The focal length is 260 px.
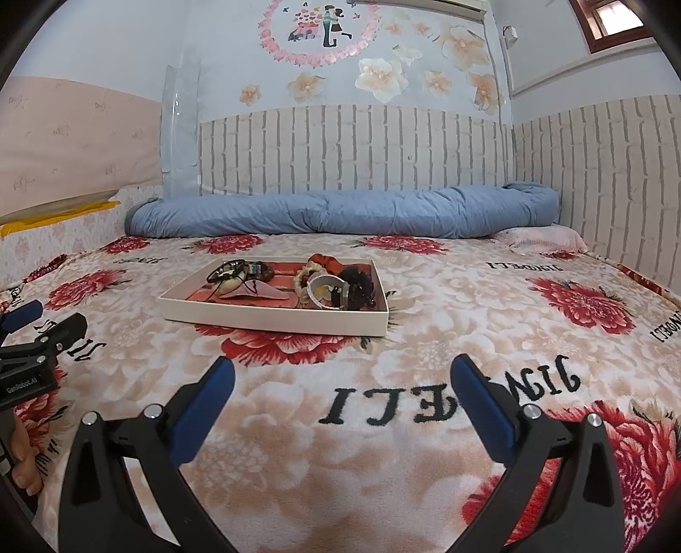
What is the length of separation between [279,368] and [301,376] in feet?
0.084

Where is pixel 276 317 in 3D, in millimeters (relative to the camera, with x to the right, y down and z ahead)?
(-80, 47, 315)

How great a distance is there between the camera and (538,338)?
0.276 metres

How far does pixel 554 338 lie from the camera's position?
0.883 ft

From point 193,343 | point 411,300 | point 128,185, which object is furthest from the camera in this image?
point 128,185

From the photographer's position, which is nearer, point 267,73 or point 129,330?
point 129,330

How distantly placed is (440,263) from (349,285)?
311 mm

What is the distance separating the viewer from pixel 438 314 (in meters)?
0.362

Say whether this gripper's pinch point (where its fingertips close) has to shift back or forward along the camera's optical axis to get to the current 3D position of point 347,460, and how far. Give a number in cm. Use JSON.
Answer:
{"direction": "forward", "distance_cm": 2.0}

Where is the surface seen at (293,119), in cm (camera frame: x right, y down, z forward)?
(-25.0, -84.2, 118.8)

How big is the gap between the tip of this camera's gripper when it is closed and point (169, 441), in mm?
92

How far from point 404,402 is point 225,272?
1.133 feet

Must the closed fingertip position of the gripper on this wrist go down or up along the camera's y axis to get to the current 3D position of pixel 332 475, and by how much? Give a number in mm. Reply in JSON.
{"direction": "down", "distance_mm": 92}

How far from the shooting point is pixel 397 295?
0.441 metres

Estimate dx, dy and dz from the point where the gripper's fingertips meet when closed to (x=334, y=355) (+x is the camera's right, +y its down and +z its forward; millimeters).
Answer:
(-8, 48, 155)

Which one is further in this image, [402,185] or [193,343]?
[402,185]

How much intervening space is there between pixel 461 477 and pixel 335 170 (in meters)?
1.351

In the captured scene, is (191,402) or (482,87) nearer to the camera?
(191,402)

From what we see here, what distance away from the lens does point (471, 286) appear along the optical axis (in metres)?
0.454

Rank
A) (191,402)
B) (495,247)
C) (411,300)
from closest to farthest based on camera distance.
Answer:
(191,402) < (411,300) < (495,247)

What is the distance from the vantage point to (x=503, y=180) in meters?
1.228

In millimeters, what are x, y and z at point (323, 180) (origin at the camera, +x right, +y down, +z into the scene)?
(-92, -514, 1296)

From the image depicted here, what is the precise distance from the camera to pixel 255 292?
38.9 cm

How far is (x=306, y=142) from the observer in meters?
1.231

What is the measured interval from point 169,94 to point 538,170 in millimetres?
2128

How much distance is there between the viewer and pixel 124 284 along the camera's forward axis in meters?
0.450

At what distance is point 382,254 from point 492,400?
596 millimetres
